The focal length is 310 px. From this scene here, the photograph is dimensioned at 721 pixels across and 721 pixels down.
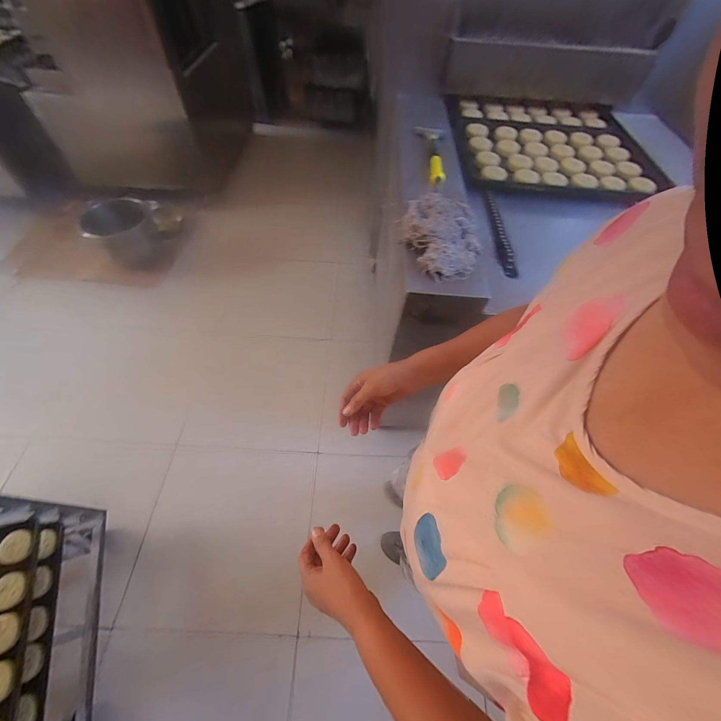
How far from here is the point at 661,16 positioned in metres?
1.046

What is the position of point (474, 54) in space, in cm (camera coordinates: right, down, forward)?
(39.2, -105.2, 107.3)

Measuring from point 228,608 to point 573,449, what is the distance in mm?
1358

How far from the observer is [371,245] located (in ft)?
5.825

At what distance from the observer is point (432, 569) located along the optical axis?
0.819ft

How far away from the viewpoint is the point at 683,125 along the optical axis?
114.8 cm

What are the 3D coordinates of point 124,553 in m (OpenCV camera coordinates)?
(-0.919, 0.751, 1.212)

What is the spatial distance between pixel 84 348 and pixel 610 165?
234.6cm

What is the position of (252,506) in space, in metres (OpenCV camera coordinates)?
(-0.459, 0.618, 1.321)

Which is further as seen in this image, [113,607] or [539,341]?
[113,607]

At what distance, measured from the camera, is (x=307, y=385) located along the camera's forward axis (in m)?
1.709

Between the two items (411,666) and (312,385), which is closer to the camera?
(411,666)

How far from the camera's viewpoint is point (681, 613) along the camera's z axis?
4.69 inches

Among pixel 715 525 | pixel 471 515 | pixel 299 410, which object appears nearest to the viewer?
pixel 715 525

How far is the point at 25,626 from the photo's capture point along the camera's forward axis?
2.491 feet

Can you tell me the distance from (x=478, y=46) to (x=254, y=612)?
2103 millimetres

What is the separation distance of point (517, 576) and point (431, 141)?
1156 mm

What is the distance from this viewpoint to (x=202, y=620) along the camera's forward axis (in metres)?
1.051

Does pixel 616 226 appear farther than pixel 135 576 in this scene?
No

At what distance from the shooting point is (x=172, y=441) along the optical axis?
138.0cm

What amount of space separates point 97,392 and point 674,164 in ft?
8.340

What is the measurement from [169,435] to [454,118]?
5.867ft

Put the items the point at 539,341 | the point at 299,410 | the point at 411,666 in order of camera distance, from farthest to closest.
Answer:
the point at 299,410, the point at 411,666, the point at 539,341
